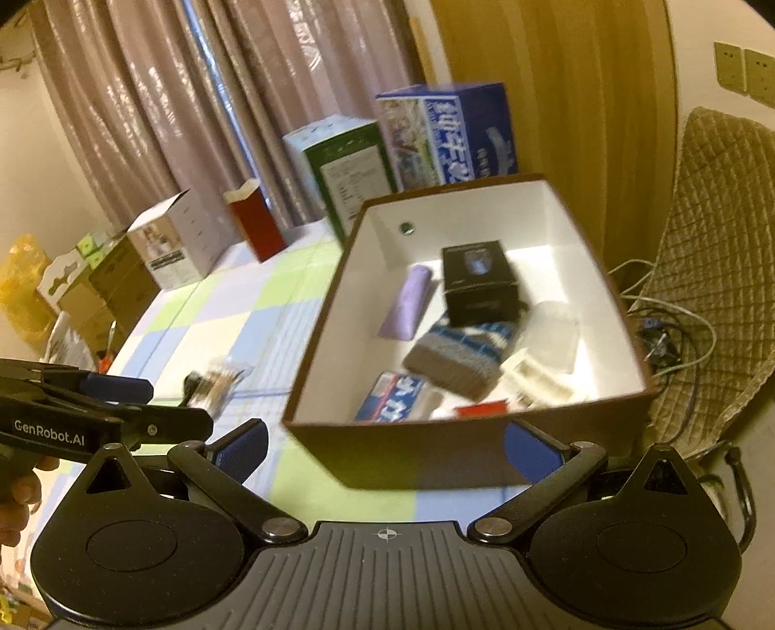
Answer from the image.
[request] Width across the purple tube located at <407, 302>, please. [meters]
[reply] 0.04 m.
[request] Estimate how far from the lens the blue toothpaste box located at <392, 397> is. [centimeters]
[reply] 34 cm.
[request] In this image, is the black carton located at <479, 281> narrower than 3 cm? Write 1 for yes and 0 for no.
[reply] 0
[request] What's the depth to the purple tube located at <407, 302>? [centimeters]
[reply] 45 cm.
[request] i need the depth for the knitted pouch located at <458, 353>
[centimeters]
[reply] 36 cm.
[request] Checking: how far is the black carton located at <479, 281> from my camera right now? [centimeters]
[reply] 36 cm.
